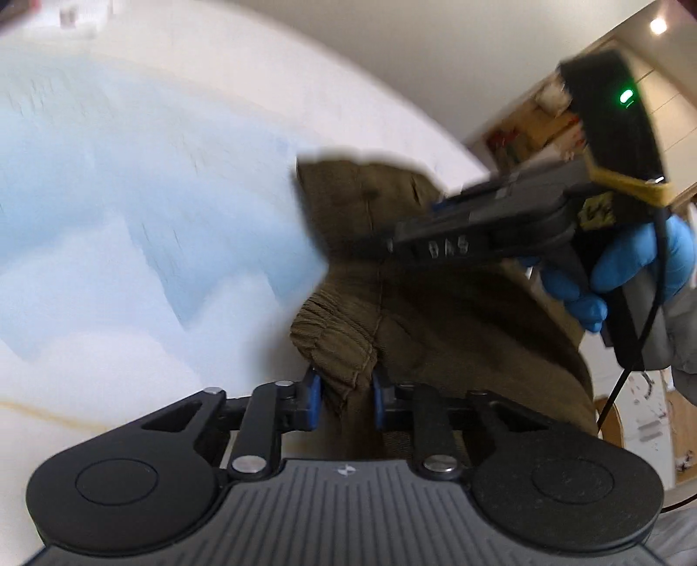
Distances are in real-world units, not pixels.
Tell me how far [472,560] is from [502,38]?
1382mm

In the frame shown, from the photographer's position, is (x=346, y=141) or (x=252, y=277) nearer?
(x=252, y=277)

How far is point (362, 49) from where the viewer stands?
0.95 metres

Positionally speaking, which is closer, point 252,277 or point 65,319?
point 65,319

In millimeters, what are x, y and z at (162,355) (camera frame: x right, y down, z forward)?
(-104, 35, 163)

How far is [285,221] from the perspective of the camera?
0.25 metres

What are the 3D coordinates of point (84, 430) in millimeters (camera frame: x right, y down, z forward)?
(-133, 70, 116)

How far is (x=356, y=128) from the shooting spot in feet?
1.13

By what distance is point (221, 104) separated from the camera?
0.23 metres

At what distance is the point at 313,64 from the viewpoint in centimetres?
36.7

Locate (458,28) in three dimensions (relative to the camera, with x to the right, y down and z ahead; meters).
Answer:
(0.403, -0.947, 0.835)

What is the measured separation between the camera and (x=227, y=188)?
22.5cm

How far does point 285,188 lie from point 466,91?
4.004 ft

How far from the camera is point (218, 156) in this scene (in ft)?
0.74

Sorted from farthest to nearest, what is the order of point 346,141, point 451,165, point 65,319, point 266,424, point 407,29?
point 407,29, point 451,165, point 346,141, point 65,319, point 266,424

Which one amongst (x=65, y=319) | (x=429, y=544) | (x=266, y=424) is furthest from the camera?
(x=65, y=319)

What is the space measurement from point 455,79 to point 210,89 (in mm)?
1176

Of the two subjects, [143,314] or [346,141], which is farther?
[346,141]

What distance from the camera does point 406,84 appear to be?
107.3cm

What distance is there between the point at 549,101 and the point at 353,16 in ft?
8.08

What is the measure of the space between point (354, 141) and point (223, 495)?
0.34m

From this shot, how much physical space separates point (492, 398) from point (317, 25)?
1245 mm

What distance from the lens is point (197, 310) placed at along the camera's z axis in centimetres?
18.7
